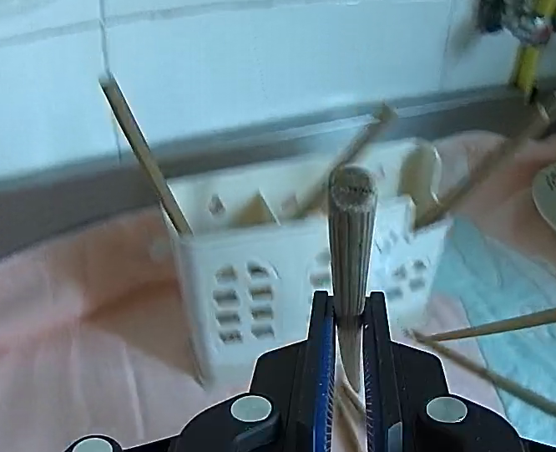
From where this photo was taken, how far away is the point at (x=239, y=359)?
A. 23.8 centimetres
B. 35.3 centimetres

B

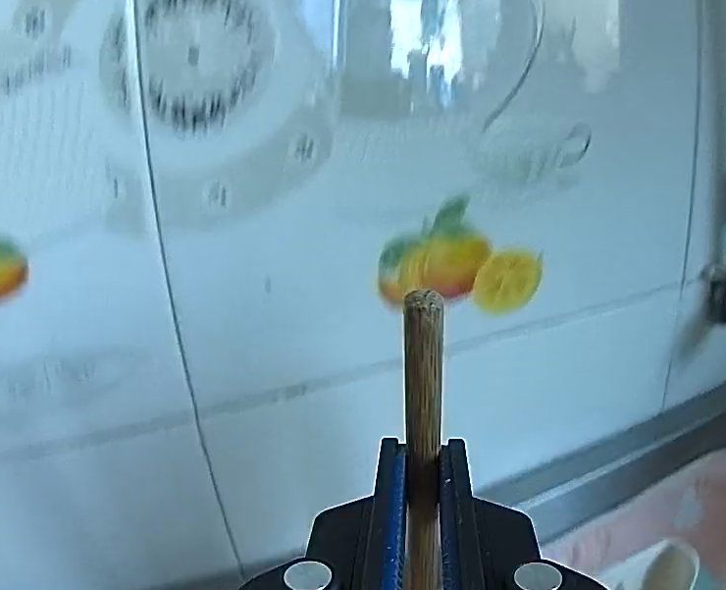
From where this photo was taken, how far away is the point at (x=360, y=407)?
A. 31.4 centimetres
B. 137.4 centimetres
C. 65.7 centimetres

A

